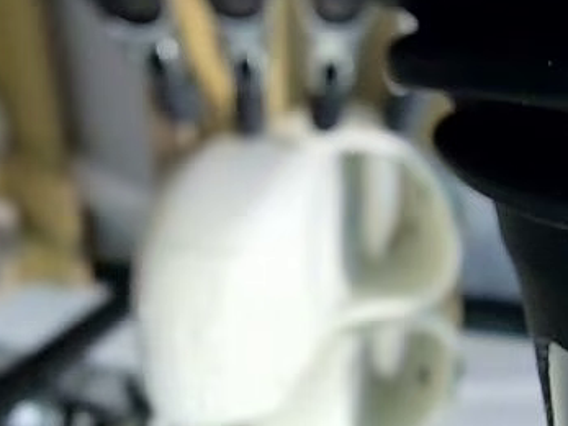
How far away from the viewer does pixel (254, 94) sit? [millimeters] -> 165mm
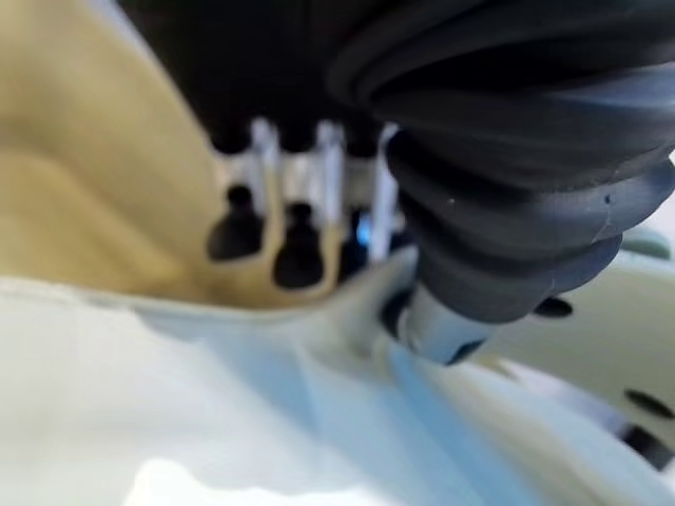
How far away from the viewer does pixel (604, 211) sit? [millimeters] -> 60mm
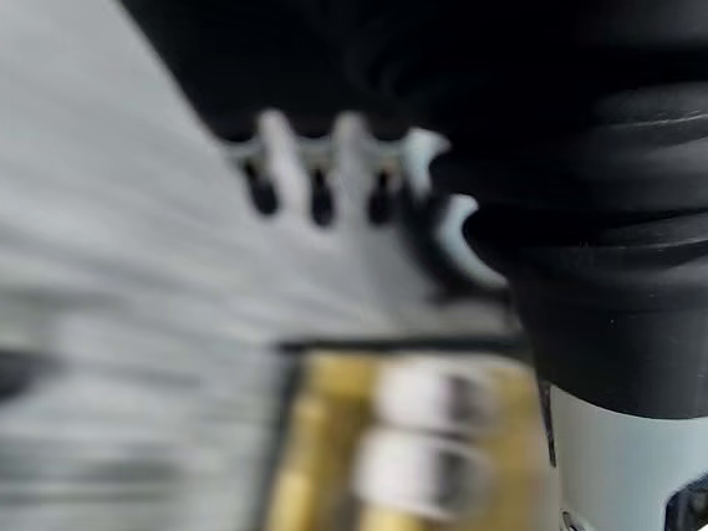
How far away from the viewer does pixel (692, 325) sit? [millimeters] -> 97mm
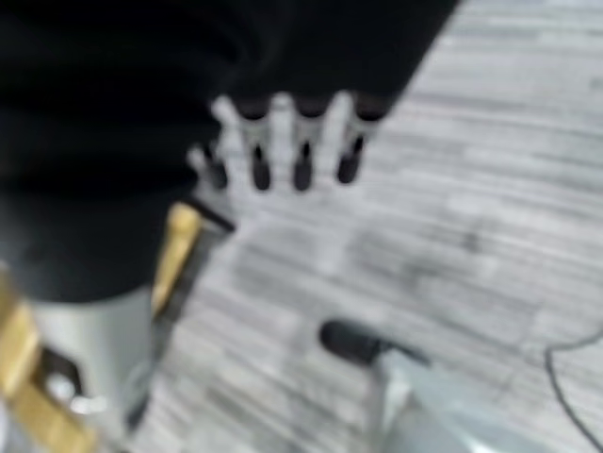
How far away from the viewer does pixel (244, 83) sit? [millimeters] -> 86mm
